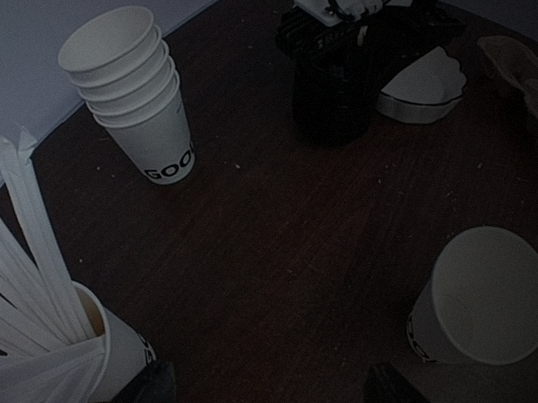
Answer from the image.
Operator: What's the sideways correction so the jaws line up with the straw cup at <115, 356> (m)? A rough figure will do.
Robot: About 0.10 m to the left.
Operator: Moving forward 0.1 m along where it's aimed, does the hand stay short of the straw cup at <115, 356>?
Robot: No.
